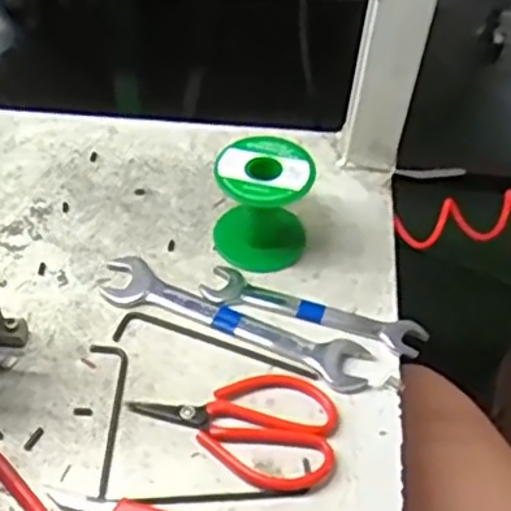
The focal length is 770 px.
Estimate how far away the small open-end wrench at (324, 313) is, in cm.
54.4
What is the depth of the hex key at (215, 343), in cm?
53.8
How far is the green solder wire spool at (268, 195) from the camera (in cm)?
56.3
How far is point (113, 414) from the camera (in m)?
0.505
